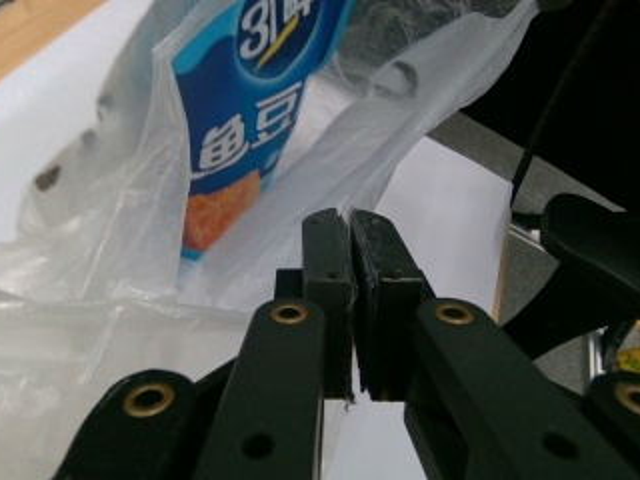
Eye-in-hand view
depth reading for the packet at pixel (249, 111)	24 cm
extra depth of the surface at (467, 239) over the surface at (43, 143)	11 cm
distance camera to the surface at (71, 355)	29 cm
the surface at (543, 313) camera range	53 cm
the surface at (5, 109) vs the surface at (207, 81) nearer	the surface at (207, 81)
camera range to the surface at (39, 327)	29 cm
